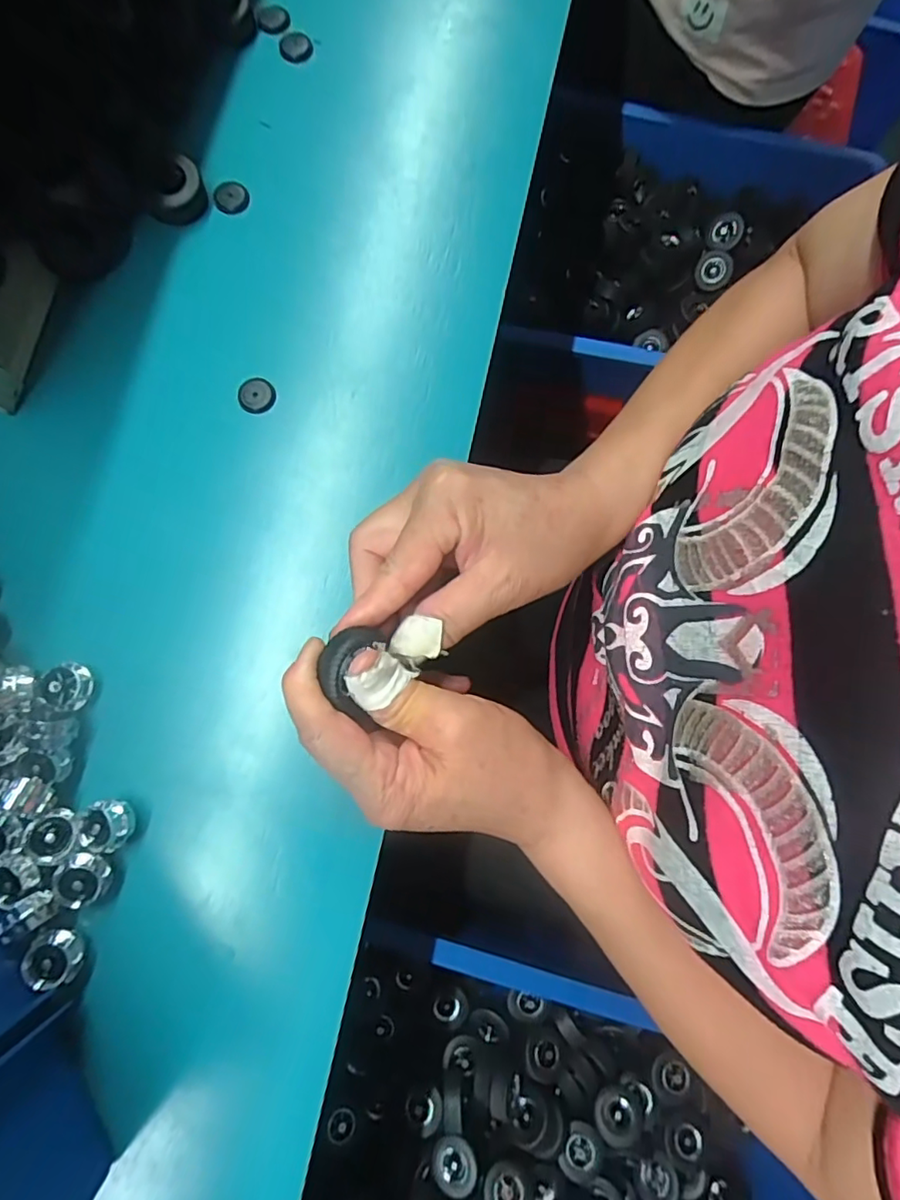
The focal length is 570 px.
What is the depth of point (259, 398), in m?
0.333
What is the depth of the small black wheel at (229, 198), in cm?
36.3
